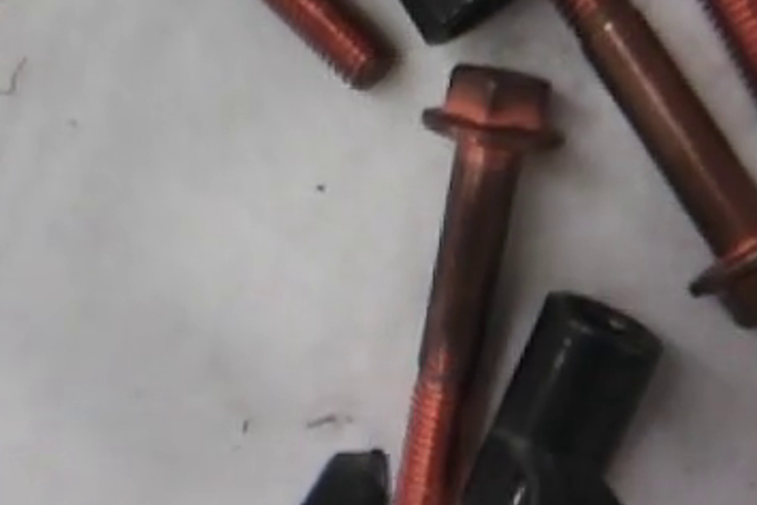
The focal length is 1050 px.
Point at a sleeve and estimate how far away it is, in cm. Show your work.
Pixel: (570, 397)
Endpoints: (502, 403), (611, 451)
Apparent size = √((611 − 502)² + (451 − 403)²) = 119 px
Real size ≈ 1.7 cm
Depth = focal length × real size ÷ apparent size = 1050 × 1.7 ÷ 119 = 15.0 cm
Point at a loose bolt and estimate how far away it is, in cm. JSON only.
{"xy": [465, 295], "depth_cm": 15.2}
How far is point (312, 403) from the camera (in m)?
0.17
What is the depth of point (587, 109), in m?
0.15
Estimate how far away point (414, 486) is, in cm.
16.1
